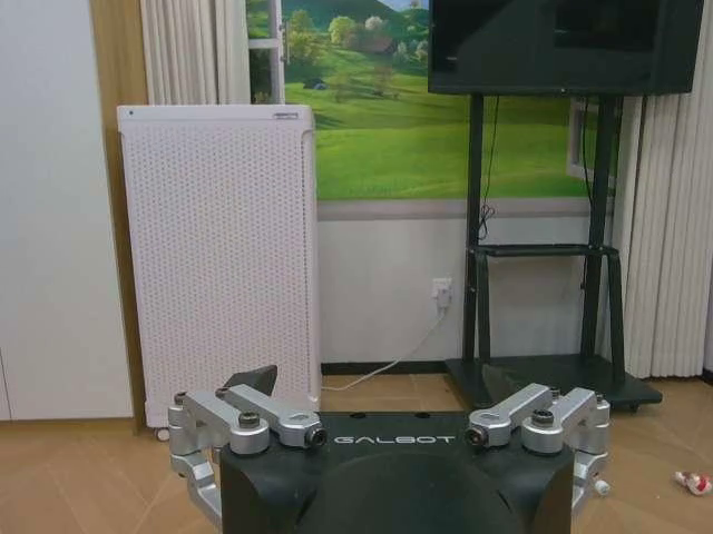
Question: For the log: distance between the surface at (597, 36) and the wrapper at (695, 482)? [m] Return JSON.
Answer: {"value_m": 1.4}

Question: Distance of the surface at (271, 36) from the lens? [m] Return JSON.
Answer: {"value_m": 1.7}

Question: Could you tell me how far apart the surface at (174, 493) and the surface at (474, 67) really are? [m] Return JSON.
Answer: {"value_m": 1.6}

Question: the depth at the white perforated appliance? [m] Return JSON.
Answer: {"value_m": 1.3}

